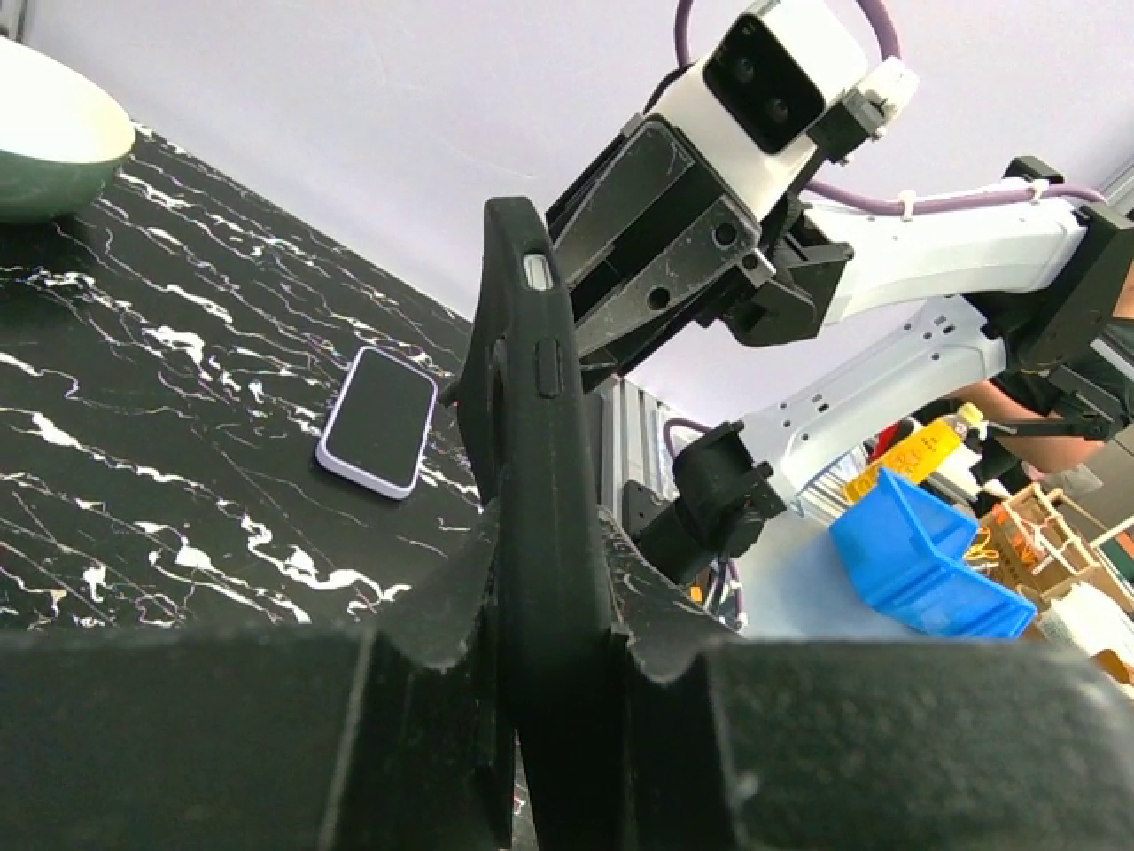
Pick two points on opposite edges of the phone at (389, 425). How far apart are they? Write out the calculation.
Physical size ≈ 7.5 cm
Edge pixels: (335, 402), (424, 441)
Apparent size = sqrt((424 - 335)^2 + (441 - 402)^2) = 97 px
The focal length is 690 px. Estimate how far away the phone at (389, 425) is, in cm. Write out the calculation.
Depth = focal length * physical size / apparent size = 690 * 7.5 / 97 = 53.4 cm
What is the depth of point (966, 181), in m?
0.755
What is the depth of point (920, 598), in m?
0.821
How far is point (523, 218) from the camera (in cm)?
16.5
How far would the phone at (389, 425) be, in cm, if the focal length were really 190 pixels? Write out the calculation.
Depth = focal length * physical size / apparent size = 190 * 7.5 / 97 = 14.7 cm
